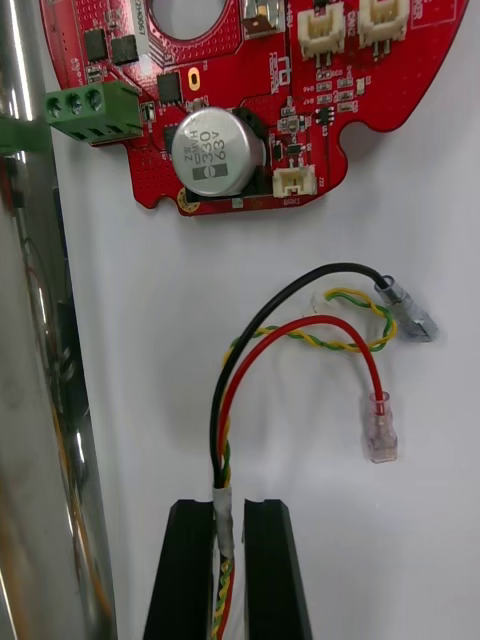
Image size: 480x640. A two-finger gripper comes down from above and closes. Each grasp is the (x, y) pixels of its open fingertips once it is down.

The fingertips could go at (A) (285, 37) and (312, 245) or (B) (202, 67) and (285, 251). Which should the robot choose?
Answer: B

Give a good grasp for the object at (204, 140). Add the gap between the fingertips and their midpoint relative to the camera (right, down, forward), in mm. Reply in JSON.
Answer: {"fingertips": [[240, 49], [260, 249]], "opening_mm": 40, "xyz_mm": [4, -34, 83]}

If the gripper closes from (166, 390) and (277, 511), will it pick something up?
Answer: No

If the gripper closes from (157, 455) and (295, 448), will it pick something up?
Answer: Yes

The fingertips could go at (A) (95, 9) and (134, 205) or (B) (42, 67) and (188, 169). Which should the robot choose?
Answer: A

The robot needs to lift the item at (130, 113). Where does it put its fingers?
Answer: [[91, 37], [119, 186]]

